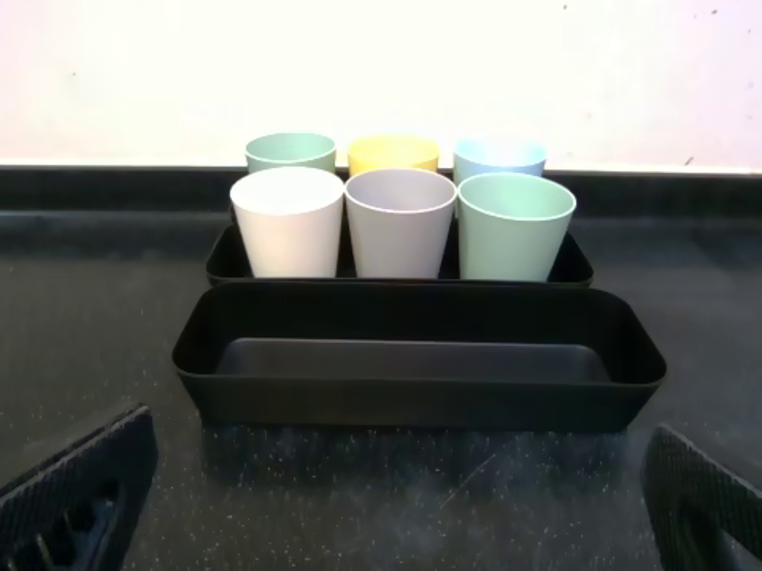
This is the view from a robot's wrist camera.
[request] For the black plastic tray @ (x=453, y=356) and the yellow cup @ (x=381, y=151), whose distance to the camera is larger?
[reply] The yellow cup.
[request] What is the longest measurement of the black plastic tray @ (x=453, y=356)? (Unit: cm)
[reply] 26.1 centimeters.
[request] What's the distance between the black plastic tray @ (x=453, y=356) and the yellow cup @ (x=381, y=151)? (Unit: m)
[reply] 0.197 meters.
